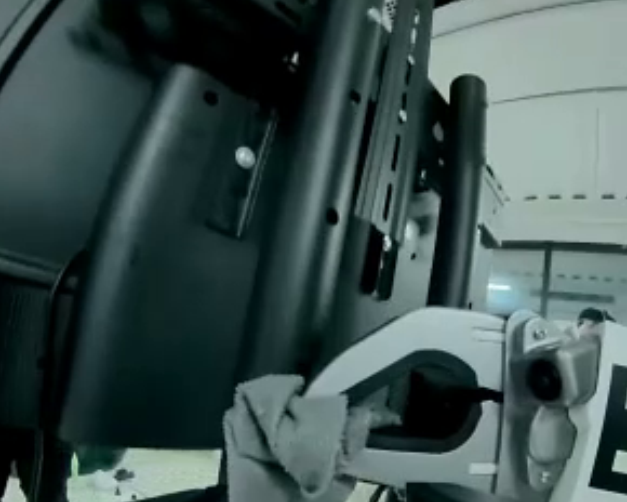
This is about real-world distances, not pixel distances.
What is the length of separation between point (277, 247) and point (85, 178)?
0.556 ft

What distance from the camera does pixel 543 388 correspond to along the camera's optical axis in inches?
4.42

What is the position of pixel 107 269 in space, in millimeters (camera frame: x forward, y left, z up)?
(206, 142, -7)

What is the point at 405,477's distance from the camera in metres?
0.124

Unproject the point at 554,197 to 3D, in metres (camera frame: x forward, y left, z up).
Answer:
(2.888, -2.372, 0.633)

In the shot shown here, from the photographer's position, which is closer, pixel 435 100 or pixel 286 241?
pixel 286 241

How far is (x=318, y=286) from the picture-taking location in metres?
0.183

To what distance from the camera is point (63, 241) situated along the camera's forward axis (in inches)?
8.38

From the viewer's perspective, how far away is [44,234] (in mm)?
205

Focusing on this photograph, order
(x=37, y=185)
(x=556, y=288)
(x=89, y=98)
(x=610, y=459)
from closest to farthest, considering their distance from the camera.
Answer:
(x=610, y=459) < (x=37, y=185) < (x=89, y=98) < (x=556, y=288)

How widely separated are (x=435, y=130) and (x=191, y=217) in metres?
0.321

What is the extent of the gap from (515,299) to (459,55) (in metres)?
2.699

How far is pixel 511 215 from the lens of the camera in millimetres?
3234

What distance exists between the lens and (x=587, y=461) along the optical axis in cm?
9.0

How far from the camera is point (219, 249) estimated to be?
25.6 centimetres

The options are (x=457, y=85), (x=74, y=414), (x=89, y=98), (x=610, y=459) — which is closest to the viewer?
(x=610, y=459)

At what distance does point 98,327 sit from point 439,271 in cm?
31.9

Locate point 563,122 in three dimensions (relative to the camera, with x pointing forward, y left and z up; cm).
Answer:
(199.0, -172.1, 99.3)

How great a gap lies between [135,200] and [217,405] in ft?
0.552

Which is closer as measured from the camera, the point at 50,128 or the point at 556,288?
the point at 50,128

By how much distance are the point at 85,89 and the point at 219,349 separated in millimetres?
239

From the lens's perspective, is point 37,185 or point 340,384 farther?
point 37,185

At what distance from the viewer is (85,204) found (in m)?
0.225
